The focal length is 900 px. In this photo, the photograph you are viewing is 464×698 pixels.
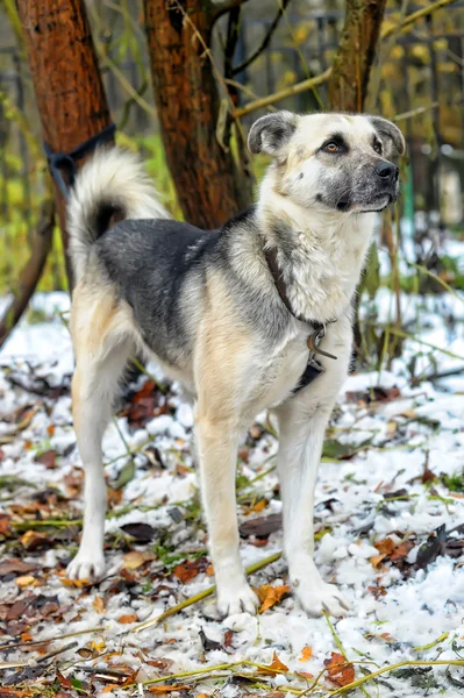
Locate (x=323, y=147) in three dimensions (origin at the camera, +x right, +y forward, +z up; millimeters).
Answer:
(334, 3293, 734)

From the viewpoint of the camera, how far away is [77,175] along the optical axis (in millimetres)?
4980

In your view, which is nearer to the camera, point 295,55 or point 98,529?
point 98,529

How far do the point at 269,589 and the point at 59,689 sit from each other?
919 mm

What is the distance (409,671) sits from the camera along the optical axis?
2738 mm

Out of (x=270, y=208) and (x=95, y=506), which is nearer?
(x=270, y=208)

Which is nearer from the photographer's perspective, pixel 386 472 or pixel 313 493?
pixel 313 493

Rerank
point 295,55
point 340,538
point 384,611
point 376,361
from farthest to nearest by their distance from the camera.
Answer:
point 295,55 > point 376,361 > point 340,538 > point 384,611

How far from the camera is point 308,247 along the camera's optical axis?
3.26 metres

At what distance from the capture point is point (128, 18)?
5555 millimetres

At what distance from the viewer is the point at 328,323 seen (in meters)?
3.33

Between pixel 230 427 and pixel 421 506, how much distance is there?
3.51ft

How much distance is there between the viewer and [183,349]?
367cm

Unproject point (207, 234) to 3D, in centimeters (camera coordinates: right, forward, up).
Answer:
(-10, 380, 48)

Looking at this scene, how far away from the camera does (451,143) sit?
11.1 m

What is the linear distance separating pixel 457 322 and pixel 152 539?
3.38 metres

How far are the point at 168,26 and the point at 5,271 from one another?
5.65 m

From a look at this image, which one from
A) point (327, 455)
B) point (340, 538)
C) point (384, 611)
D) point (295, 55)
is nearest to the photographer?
point (384, 611)

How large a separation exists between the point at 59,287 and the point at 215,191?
12.2 feet

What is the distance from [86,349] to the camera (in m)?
4.11

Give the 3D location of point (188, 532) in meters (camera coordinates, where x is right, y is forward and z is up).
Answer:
(-0.19, 4.09, -0.83)

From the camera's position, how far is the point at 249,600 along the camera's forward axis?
3.32 meters

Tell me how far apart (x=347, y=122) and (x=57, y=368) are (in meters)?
3.44
